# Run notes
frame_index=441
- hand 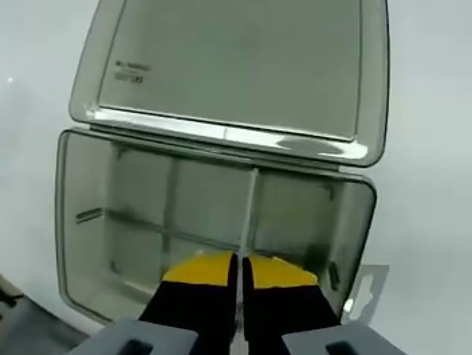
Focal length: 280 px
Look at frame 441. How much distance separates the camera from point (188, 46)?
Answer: Somewhere near 13.4 cm.
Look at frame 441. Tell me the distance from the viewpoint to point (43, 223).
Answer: Maybe 20.4 cm.
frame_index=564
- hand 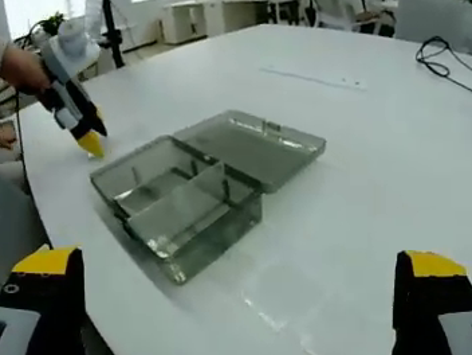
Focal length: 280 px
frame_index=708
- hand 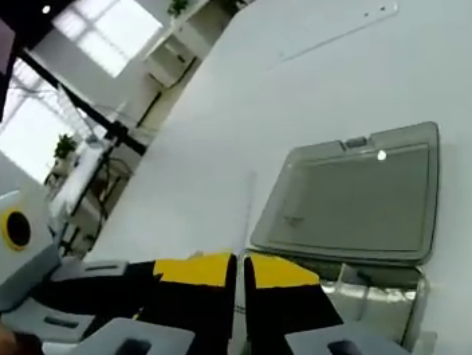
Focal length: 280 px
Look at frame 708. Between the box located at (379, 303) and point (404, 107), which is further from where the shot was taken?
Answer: Point (404, 107) is the more distant one.
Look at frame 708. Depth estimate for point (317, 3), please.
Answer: It's 56.1 cm away.
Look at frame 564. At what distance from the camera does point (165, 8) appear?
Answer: 415.9 cm, roughly.
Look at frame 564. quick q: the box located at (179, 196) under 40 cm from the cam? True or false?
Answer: true
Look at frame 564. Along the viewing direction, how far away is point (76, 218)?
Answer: 30.6 cm, roughly.
